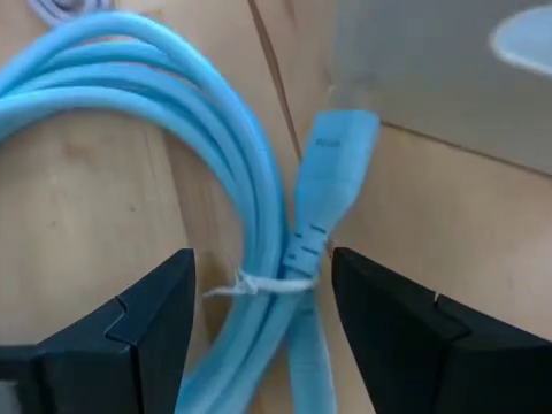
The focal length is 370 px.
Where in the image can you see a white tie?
(257, 282)

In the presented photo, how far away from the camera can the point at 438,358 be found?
0.064 m

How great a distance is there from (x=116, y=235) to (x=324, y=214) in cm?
7.1

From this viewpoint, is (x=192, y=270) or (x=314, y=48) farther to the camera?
(x=314, y=48)

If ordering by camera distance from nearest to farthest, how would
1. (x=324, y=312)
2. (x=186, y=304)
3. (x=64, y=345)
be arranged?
1. (x=64, y=345)
2. (x=186, y=304)
3. (x=324, y=312)

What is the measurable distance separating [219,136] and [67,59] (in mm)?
61

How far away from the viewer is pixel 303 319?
0.106 m

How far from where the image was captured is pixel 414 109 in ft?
0.384

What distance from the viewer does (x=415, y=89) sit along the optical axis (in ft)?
0.351

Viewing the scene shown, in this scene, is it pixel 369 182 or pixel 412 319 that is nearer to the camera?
pixel 412 319

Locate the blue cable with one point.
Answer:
(91,173)

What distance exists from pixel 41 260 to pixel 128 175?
41mm

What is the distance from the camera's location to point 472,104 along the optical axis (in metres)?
0.104

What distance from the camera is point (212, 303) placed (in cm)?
12.0

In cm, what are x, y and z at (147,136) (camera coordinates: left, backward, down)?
(4.6, -13.0, -2.5)

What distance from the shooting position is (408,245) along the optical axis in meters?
0.124

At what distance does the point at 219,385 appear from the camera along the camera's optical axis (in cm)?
10.0

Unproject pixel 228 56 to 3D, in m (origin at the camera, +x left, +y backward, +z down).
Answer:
(0.018, -0.137, -0.055)

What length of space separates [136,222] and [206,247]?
0.026 meters

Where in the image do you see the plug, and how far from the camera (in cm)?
[331,155], 10.4 cm
